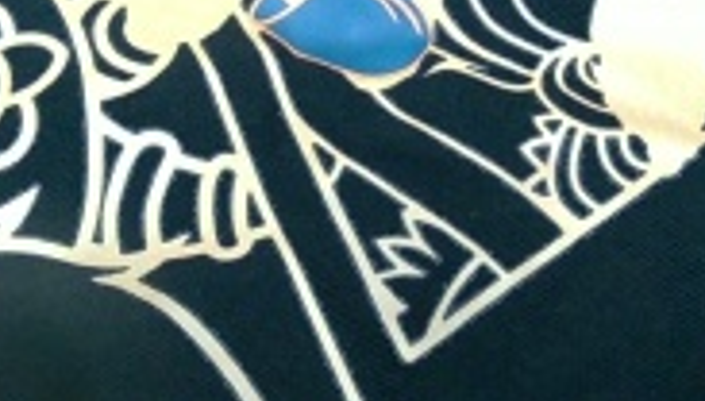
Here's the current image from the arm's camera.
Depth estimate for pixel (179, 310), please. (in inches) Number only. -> 3.5
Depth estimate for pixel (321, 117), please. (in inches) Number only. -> 4.0
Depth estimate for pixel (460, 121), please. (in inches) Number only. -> 4.0
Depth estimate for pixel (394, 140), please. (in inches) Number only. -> 3.9
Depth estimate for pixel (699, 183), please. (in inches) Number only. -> 3.9
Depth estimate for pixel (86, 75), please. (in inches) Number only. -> 4.0
